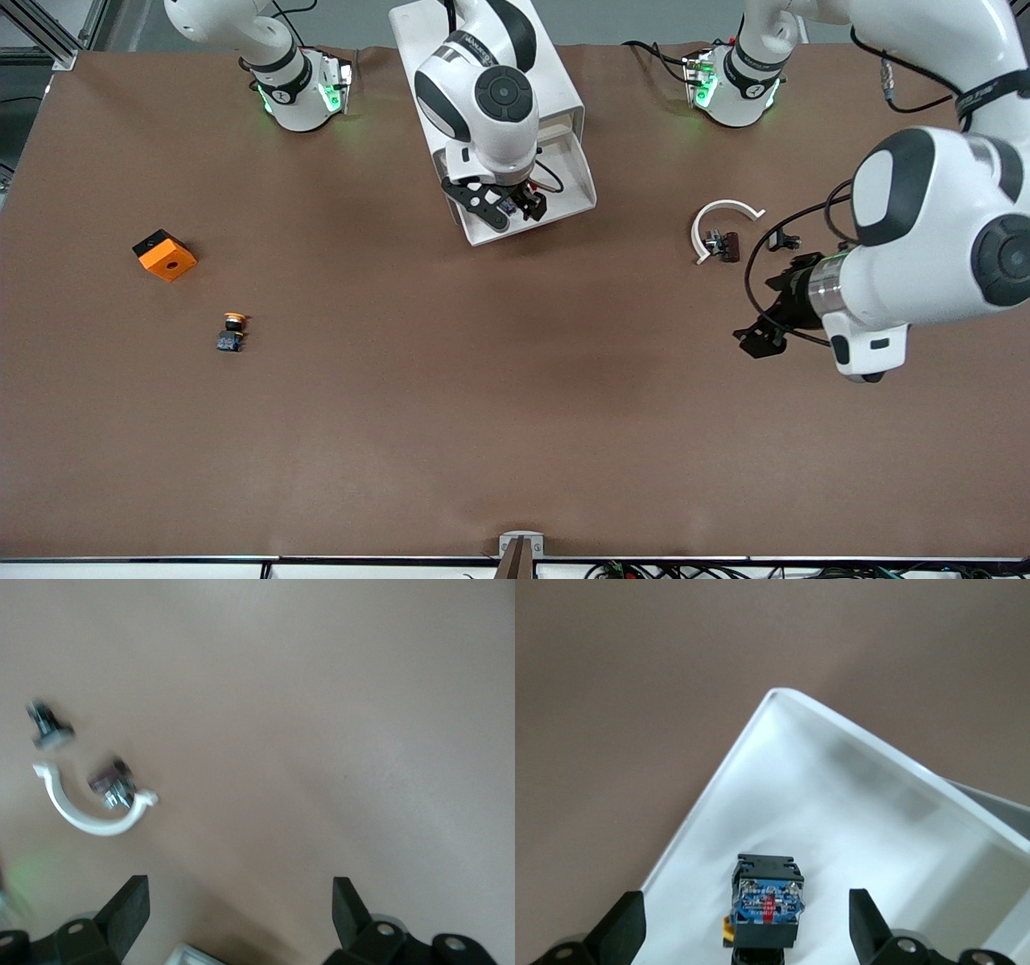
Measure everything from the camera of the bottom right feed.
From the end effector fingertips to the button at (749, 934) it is 2.0 centimeters.
